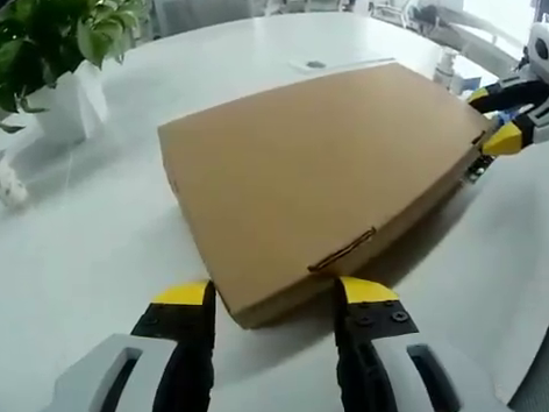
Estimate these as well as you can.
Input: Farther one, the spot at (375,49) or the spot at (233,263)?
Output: the spot at (375,49)
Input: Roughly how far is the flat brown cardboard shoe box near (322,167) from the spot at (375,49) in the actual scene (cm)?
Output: 60.0 centimetres
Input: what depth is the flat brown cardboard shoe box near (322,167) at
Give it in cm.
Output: 14.3 centimetres
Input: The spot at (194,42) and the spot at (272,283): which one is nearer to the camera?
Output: the spot at (272,283)
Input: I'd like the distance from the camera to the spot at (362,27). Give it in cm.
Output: 69.8 centimetres
